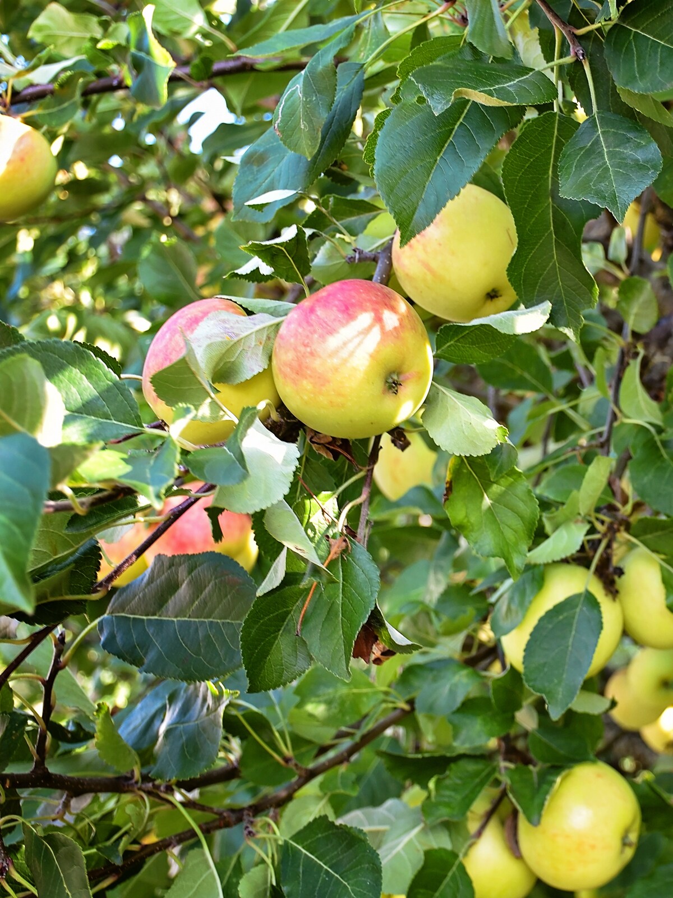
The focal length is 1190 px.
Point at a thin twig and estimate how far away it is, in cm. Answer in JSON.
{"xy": [152, 538], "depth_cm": 49.6}
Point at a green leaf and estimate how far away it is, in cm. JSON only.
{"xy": [547, 224], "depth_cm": 53.0}
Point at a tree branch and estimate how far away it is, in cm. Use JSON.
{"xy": [253, 807], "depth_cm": 64.2}
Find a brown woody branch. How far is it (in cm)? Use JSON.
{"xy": [174, 76], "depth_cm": 80.8}
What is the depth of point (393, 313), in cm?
49.5
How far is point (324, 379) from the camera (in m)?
0.481
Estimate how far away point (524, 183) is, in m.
0.524
